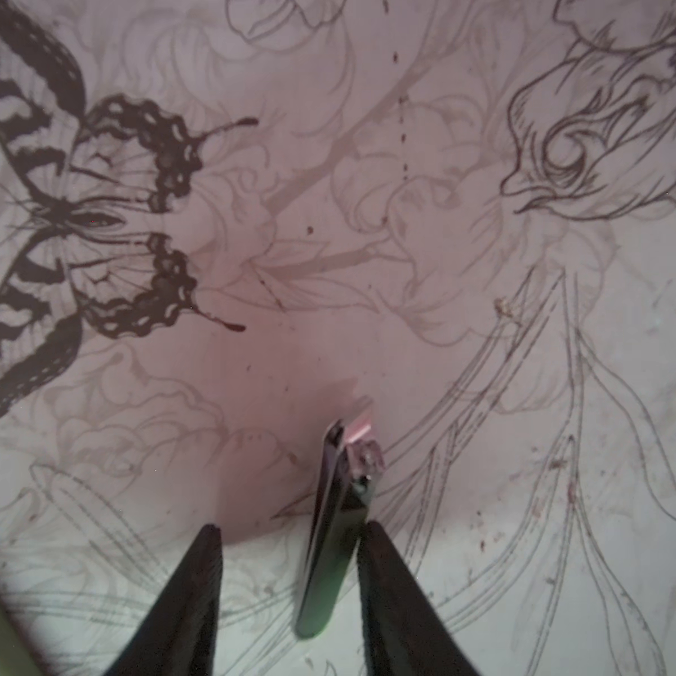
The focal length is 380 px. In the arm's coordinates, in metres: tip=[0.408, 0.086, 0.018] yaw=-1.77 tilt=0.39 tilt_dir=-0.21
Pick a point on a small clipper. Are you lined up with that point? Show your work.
Small clipper: at (352, 466)
Going straight down, the gripper lands at: (292, 531)
Gap right in the image: about 0.014 m
Gap up in the image: about 0.019 m
Image right, in the arm's axes = (cos(yaw), sin(yaw)) = (cos(-1.77), sin(-1.77)) = (-0.198, -0.980)
Image up, in the arm's axes = (-sin(yaw), cos(yaw)) = (0.980, -0.198)
Move = gap right * image right + gap up * image up = 0.014 * (-0.198, -0.980) + 0.019 * (0.980, -0.198) = (0.016, -0.017) m
New position = tip + move = (0.408, 0.086) + (0.016, -0.017) = (0.424, 0.069) m
Length of the move = sqrt(0.016^2 + (-0.017)^2) = 0.023 m
Lined up (within 0.02 m)? 0.023 >= 0.02, so no
